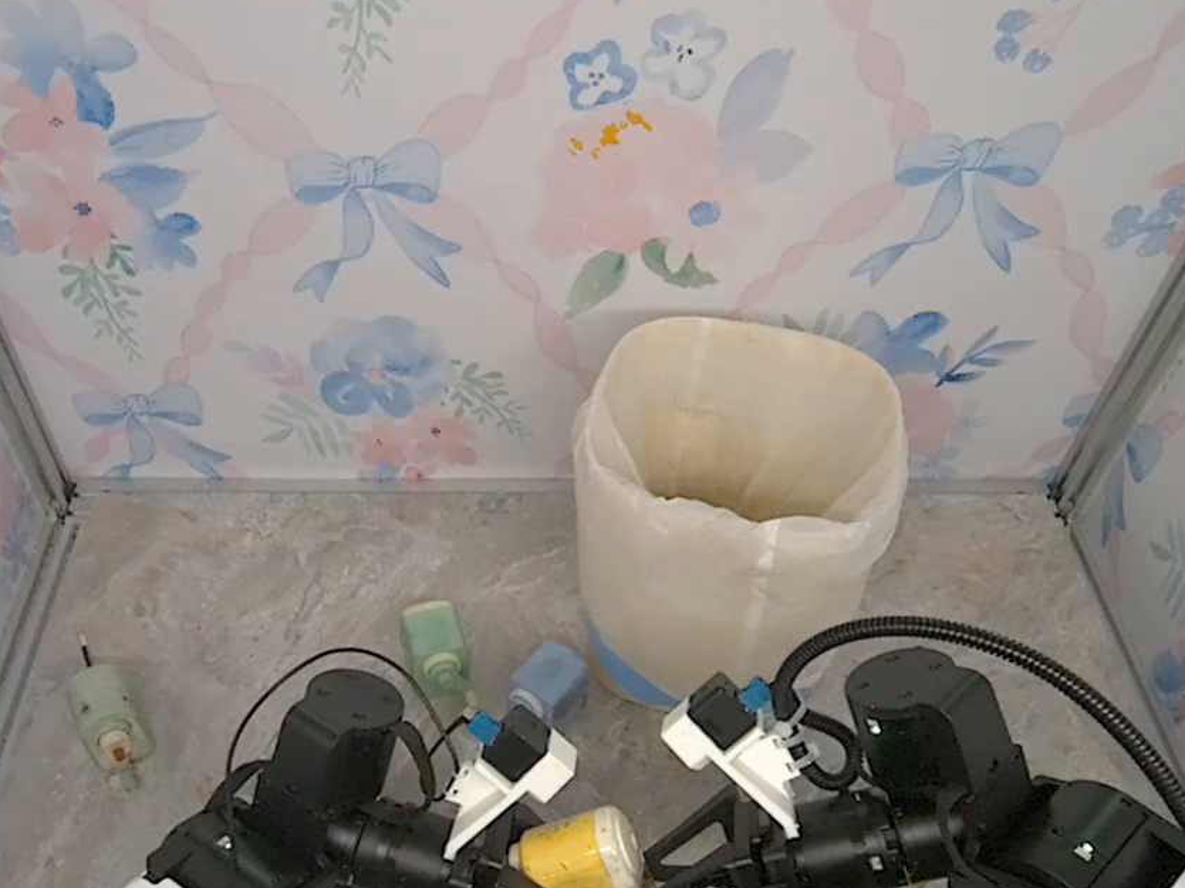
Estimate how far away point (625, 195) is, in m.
0.995
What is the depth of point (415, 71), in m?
0.909
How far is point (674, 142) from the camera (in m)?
0.950
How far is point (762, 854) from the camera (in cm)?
56.4
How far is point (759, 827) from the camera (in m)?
0.585
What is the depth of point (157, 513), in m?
1.214
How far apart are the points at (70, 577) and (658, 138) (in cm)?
75.8
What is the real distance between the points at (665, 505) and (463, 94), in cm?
41.9
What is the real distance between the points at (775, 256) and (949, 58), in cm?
22.0
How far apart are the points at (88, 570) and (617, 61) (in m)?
0.740
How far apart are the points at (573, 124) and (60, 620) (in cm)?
72.0
